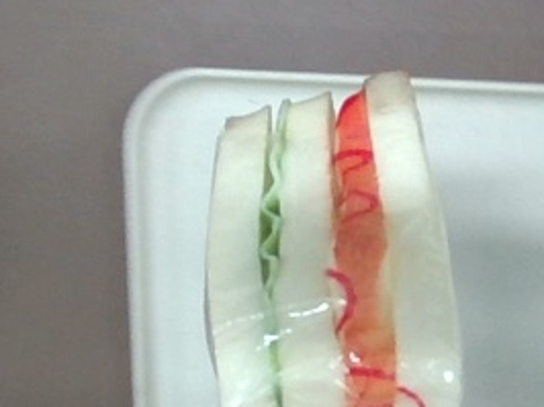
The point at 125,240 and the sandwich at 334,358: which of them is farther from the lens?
The point at 125,240 is further away.
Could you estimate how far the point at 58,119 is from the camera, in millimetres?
The depth is 378 millimetres.
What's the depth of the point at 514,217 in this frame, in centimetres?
It's 34.6 centimetres away.
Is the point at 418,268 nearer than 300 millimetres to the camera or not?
Yep.
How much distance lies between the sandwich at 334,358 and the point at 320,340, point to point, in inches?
About 0.2 inches, straight-line.
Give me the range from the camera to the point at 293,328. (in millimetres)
It's roughly 152 millimetres from the lens.
